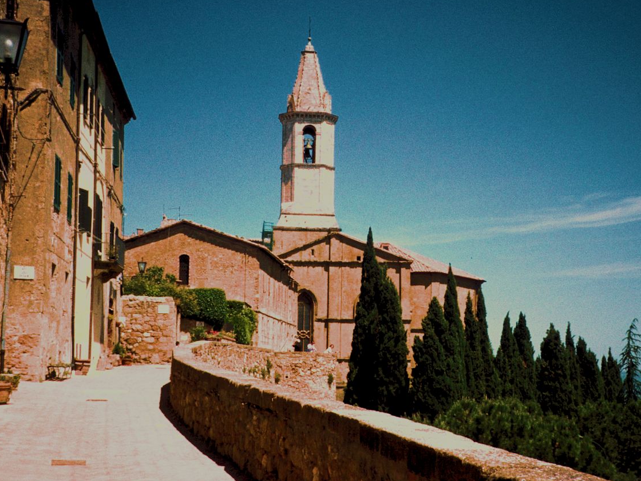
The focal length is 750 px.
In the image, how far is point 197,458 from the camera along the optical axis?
32.5ft

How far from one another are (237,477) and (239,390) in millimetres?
1009

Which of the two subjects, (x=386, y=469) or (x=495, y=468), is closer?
(x=495, y=468)

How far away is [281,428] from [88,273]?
18.6 metres

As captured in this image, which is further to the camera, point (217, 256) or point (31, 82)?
point (217, 256)

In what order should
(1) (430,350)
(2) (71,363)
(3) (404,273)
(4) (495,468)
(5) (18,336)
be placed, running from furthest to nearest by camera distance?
(3) (404,273)
(1) (430,350)
(2) (71,363)
(5) (18,336)
(4) (495,468)

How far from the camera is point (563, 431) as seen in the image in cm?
2345

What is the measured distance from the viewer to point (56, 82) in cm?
1924

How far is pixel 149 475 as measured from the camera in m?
8.89

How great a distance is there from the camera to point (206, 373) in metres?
11.3

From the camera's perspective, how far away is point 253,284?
4045cm

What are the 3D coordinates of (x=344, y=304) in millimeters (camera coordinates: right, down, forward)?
(1960, 5116, 60153)

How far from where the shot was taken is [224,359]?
22.4 metres

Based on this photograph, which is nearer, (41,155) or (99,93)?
(41,155)

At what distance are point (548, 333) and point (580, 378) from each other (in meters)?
4.18

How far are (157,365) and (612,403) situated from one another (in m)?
22.5

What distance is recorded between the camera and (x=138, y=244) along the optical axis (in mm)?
40507

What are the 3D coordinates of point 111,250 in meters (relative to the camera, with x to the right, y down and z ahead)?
(-7.32, 0.36, 26.83)

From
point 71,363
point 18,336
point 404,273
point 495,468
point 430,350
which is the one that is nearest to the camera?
point 495,468

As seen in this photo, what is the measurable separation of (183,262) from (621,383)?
34.2 metres

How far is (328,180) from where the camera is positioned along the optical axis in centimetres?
6508

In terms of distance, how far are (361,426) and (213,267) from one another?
3559 cm

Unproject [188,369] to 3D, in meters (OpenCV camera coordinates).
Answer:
(-2.27, 2.22, 13.09)
